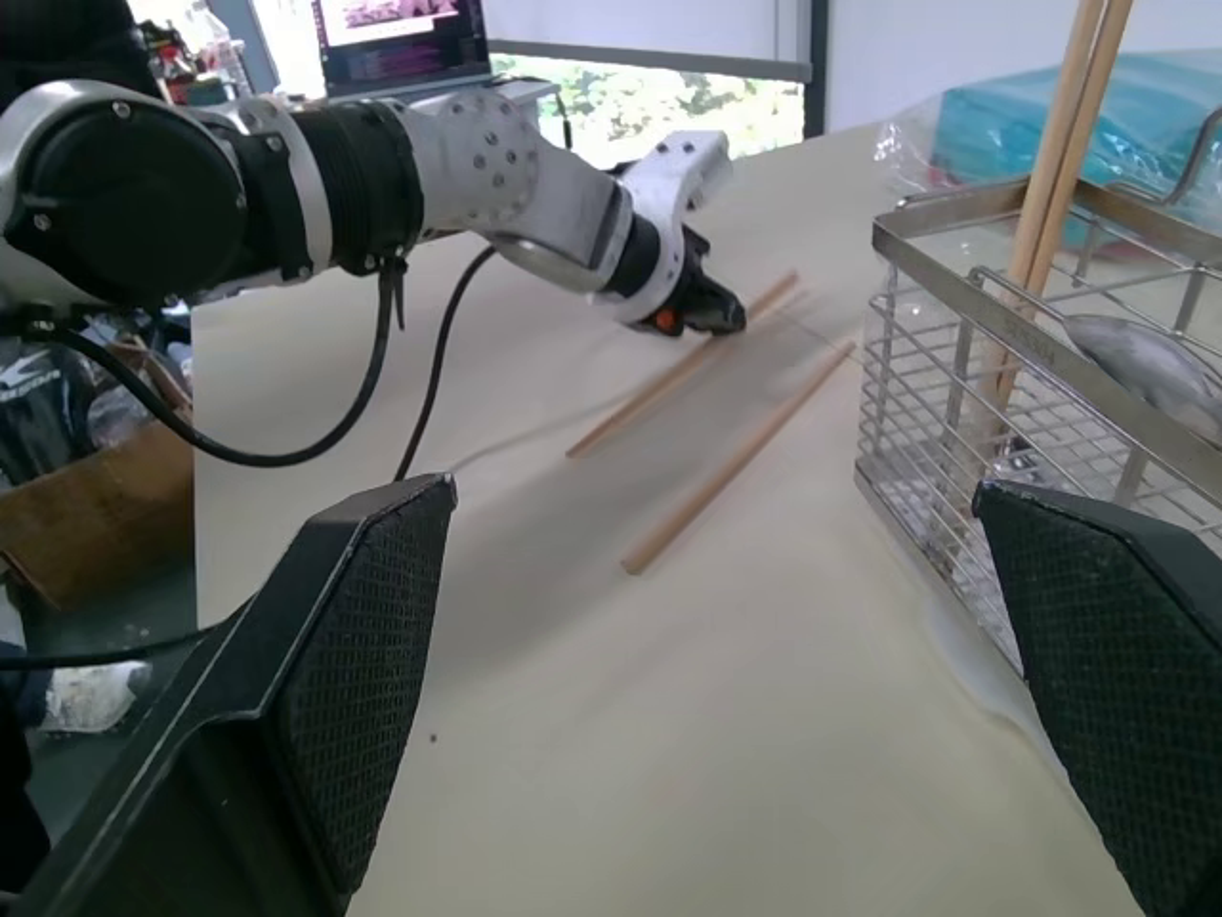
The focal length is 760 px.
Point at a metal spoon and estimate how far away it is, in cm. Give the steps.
Position in the image: (1140, 365)
Edges: (1135, 396), (1170, 339)
Apparent size = √((1170 − 1135)² + (396 − 339)²) = 67 px
True size ≈ 1.6 cm
Depth = focal length × true size ÷ apparent size = 760 × 1.6 ÷ 67 = 18.1 cm
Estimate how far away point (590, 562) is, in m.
0.344
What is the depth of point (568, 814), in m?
0.249
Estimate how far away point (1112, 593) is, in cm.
7.4
